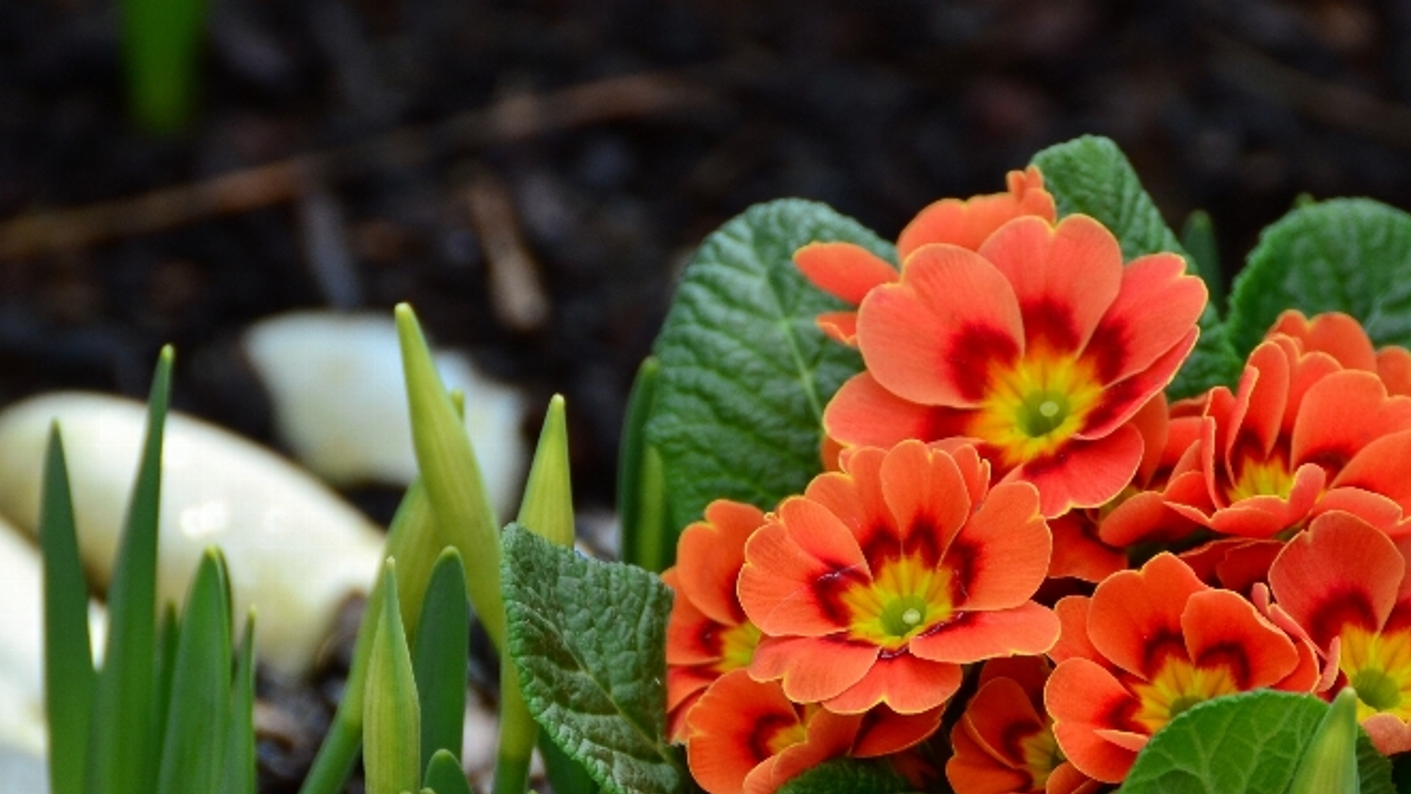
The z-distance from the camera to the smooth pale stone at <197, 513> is 22 in.
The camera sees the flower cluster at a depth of 15 in.
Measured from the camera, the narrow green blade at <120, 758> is 16 in away.
